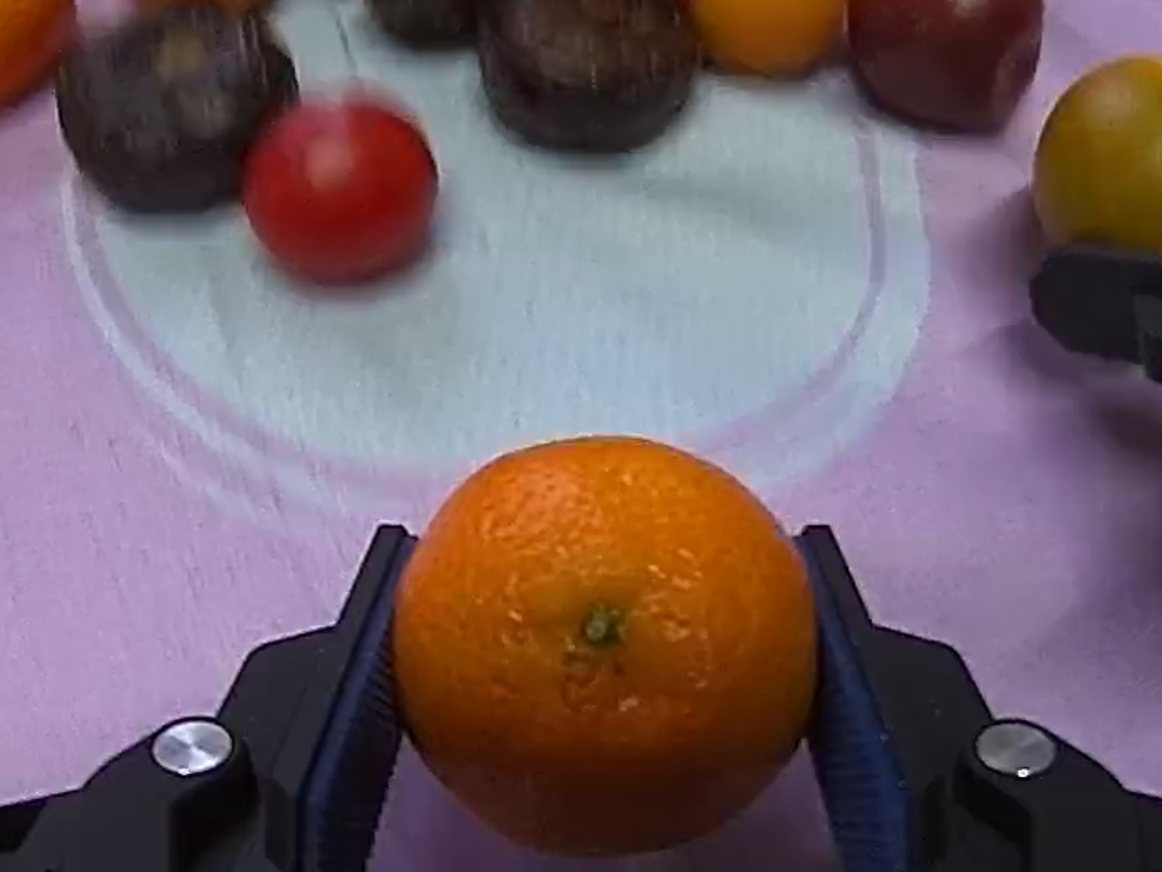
Prompt: A person facing the same way as the camera: which side of the red tomato at pixel 342,179 is the dark brown fruit at pixel 165,104 on for them, left or right?
A) right B) left
Response: B) left

Prompt: If this photo were printed on thin paper and viewed from the back against a light, which side would the dark brown fruit at pixel 165,104 be on, right or left?
A) left B) right
Response: B) right

